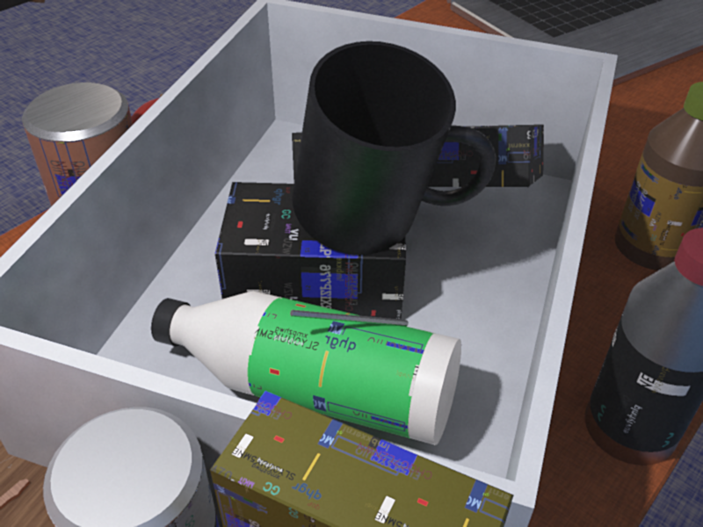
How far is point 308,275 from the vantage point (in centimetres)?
50.6

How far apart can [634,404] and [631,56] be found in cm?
49.9

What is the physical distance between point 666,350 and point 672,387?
0.029 meters

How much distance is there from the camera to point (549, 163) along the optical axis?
654 millimetres

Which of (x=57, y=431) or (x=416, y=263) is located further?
(x=416, y=263)

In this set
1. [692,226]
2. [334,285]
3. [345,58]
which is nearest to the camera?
[345,58]

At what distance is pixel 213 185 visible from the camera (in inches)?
24.65

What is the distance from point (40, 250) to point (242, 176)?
0.252 metres

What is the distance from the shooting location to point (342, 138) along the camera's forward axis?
406mm

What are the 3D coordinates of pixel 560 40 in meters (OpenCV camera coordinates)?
(0.229, -0.244, 0.824)

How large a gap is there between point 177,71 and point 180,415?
2.278 meters

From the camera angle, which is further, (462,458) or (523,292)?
(523,292)

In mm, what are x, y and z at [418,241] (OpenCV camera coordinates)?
(54, -17, 598)

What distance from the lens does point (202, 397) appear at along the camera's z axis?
34.6 cm

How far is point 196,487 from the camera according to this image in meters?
0.315

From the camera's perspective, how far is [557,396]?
0.495 m

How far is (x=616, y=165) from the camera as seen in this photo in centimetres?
68.0

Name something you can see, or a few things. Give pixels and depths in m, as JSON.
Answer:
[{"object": "bottle", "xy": [321, 360], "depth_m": 0.433}, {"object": "mug", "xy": [367, 178], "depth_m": 0.425}]
